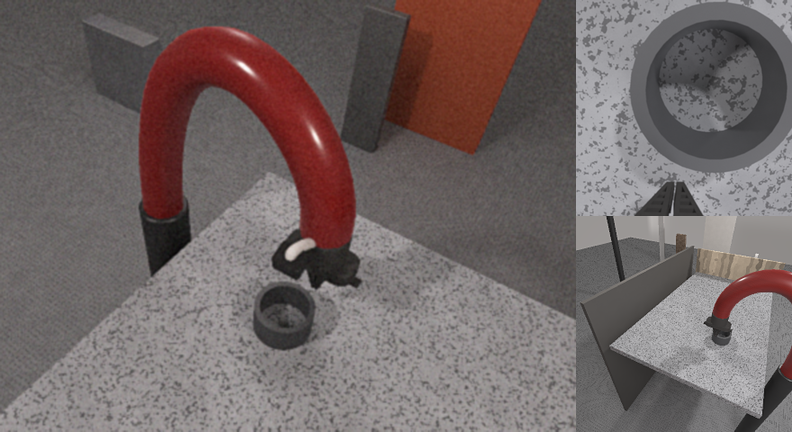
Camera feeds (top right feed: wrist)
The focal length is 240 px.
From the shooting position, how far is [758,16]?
0.116 m

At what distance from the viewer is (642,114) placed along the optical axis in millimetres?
130

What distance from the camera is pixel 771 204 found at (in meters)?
0.194

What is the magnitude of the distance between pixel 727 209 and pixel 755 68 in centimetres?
11.9

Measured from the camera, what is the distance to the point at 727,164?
13.5 cm

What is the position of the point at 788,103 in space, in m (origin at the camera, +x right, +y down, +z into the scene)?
(0.056, -0.003, 0.125)

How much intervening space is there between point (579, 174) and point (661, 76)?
0.105m

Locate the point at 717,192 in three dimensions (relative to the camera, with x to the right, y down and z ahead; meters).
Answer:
(0.028, 0.070, 0.193)

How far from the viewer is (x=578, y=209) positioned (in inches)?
7.98

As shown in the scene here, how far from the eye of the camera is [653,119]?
134mm

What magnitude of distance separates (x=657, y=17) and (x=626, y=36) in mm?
25

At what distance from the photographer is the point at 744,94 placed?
173 millimetres

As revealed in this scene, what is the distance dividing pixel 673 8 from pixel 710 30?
3.0 cm

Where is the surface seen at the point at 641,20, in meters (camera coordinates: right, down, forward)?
(-0.029, -0.061, 0.165)

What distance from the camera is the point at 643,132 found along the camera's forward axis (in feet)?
0.435

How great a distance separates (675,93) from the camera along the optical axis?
17.6 cm
